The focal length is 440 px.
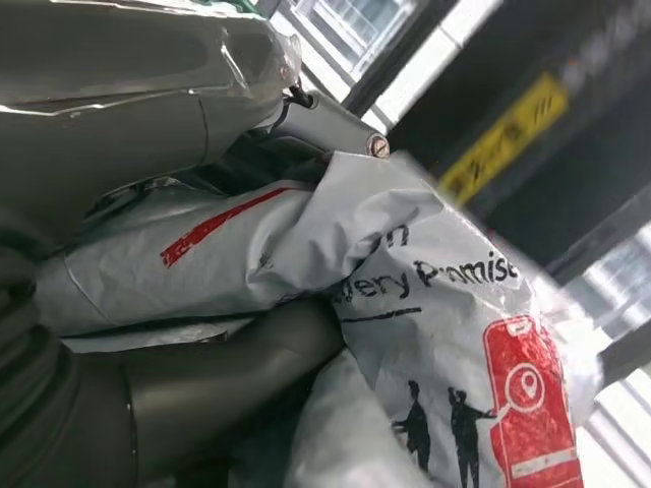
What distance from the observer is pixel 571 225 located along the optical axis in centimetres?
23.0

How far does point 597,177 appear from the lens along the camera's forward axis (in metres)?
0.224

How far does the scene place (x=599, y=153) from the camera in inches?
8.79

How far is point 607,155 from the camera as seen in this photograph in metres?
0.221

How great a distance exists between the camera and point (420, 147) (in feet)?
0.946

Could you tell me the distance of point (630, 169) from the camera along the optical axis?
21.5 cm

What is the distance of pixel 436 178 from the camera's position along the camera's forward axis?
28.0cm

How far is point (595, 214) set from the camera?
224 mm

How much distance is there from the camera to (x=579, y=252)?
0.755 ft
